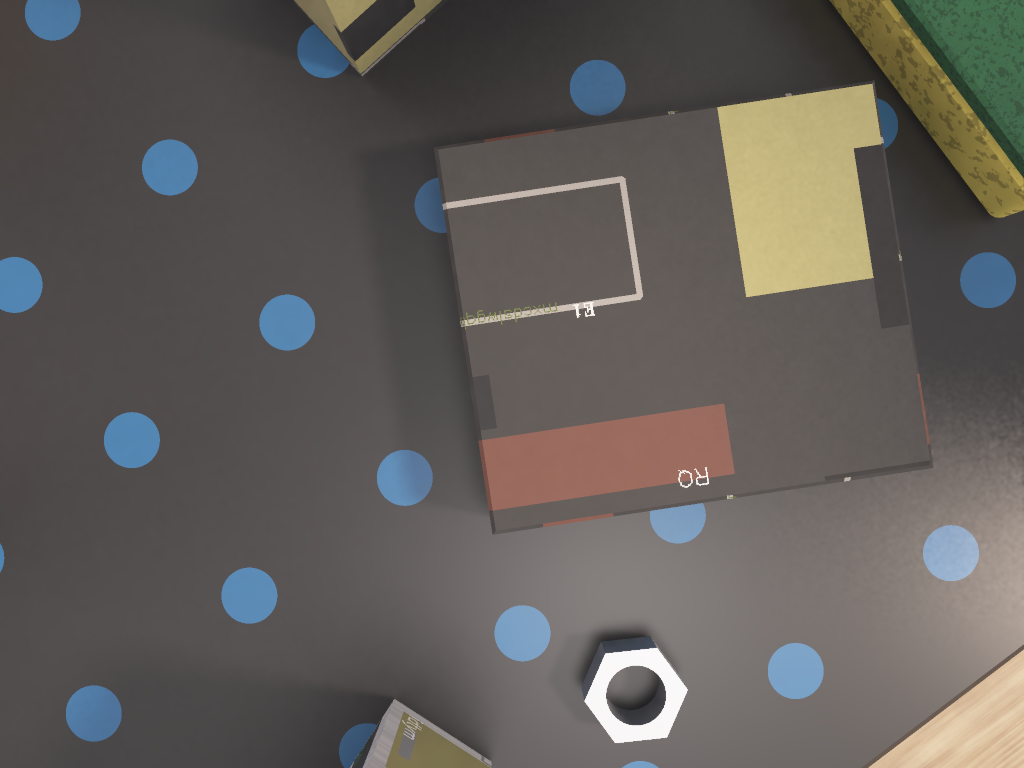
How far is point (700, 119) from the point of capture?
0.192 meters

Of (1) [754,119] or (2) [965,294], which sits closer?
(1) [754,119]

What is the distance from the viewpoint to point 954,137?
0.209 m

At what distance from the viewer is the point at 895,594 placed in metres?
0.219

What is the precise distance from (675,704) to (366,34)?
155 mm

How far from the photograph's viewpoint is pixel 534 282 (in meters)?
0.192

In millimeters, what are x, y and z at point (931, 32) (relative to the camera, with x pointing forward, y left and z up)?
(193, -83, 70)

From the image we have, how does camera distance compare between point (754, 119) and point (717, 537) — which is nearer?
point (754, 119)

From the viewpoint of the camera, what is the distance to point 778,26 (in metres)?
0.219

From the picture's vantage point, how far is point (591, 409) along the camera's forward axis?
192mm

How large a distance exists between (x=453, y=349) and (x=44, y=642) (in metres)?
0.113

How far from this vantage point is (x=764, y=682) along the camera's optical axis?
21.9 cm

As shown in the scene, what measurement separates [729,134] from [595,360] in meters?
0.052

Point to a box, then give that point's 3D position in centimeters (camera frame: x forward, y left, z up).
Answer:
(683,307), at (19.2, -3.4, 1.5)

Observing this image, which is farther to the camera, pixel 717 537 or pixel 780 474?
pixel 717 537

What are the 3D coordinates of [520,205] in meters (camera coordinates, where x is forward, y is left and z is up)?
(0.192, -0.002, 0.035)

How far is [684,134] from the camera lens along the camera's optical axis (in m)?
0.192

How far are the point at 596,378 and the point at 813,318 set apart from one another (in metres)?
0.044
